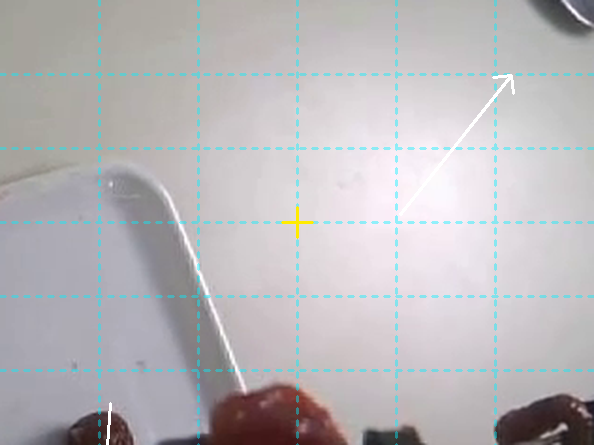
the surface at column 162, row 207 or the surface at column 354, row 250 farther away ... The surface at column 354, row 250
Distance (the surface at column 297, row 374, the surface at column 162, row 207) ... 4.4 in
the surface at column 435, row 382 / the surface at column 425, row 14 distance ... 9.7 in
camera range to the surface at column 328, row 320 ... 18.9 in
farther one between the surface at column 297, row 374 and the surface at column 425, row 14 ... The surface at column 425, row 14
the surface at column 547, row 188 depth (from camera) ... 27.0 in
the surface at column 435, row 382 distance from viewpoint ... 21.0 in
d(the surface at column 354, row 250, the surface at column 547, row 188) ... 9.4 in
